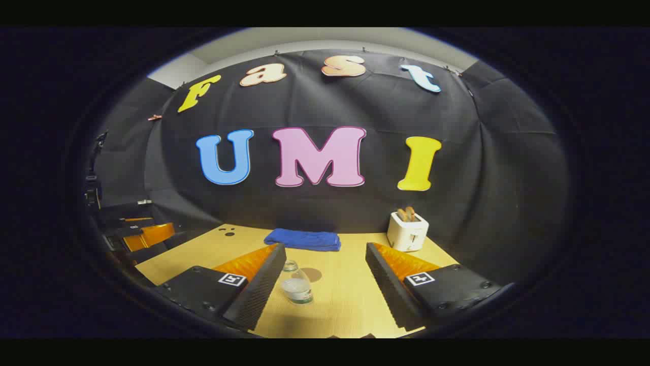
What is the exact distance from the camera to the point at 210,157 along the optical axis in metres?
0.678

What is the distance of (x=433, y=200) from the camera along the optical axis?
70.0cm

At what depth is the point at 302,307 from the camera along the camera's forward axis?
368 mm

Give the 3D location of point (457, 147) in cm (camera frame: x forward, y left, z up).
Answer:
(59.7, -69.5, 29.5)

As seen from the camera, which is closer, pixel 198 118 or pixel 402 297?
pixel 402 297

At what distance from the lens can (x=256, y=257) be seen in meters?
0.117

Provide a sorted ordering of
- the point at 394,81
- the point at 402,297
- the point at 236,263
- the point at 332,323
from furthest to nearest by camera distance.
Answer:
1. the point at 394,81
2. the point at 332,323
3. the point at 236,263
4. the point at 402,297

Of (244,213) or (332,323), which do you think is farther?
(244,213)

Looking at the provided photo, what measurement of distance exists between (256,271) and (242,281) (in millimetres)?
22

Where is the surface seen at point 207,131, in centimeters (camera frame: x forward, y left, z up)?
(62.9, 56.8, 38.1)

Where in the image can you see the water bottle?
(296, 285)

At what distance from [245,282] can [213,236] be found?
0.947 m

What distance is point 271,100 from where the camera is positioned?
60.2 centimetres

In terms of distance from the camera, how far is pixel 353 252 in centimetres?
67.2

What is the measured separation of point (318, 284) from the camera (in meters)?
0.485

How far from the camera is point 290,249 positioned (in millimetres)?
700

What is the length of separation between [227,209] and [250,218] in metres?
0.143

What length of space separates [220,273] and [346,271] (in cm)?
56.2
